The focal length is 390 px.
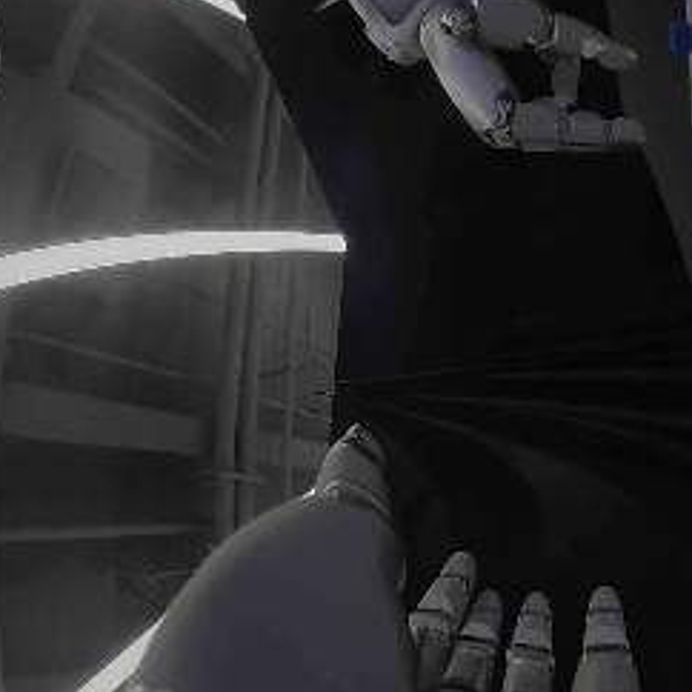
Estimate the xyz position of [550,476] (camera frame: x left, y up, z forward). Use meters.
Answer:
(-0.488, -0.228, 0.822)

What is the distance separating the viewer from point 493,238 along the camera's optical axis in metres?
1.359

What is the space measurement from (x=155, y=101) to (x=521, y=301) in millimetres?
2586

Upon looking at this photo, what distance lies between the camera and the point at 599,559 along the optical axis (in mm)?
637

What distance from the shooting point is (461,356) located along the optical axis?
4.074 feet

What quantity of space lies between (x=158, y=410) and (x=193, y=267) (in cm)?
82.6

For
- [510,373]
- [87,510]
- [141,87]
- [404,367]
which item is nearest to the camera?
[510,373]

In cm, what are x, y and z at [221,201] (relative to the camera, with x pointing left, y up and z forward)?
(86.6, 84.4, 268.4)

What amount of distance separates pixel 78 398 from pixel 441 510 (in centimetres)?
183.0

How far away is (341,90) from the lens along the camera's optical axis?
142.5 cm

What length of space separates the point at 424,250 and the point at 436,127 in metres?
0.386

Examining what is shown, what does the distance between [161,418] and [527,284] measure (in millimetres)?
1887

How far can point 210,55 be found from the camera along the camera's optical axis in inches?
110.91

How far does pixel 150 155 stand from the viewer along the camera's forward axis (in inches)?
94.00

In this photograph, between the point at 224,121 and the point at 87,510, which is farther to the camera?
the point at 224,121

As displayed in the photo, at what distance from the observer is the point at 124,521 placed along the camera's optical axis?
1.925 meters

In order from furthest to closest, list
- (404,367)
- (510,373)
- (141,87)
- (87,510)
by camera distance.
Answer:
(141,87)
(87,510)
(404,367)
(510,373)

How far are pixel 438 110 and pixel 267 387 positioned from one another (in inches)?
63.40

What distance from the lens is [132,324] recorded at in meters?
2.156

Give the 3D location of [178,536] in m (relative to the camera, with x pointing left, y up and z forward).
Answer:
(1.067, -0.908, 2.174)

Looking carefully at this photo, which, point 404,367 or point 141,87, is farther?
point 141,87

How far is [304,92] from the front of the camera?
1.482 meters

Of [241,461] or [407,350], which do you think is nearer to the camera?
[407,350]
